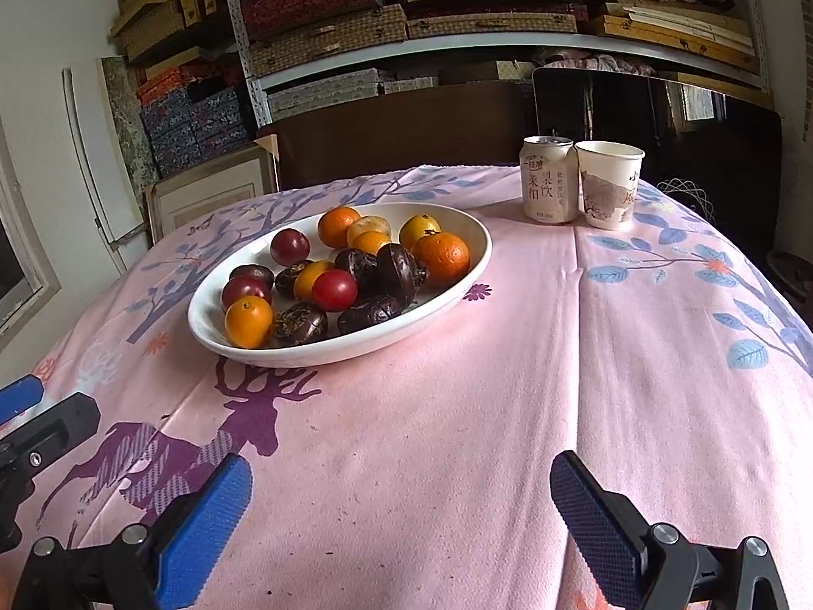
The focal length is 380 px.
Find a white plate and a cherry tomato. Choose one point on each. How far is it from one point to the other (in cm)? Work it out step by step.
White plate: pixel (205, 316), depth ~ 27.7 cm
Cherry tomato: pixel (333, 291), depth ~ 24.0 cm
Difference in the image plane ~ 11.7 cm
Depth difference = 27.7 - 24.0 = 3.7 cm
Distance = sqrt(difference in the image plane**2 + depth difference**2) = sqrt(11.7**2 + 3.7**2) = 12.3 cm
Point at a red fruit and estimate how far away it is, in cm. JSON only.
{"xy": [289, 247], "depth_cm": 34.4}
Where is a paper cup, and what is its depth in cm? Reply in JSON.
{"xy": [607, 164], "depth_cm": 28.6}
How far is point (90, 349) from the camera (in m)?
0.331
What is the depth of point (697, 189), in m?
0.835
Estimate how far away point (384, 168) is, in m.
1.124
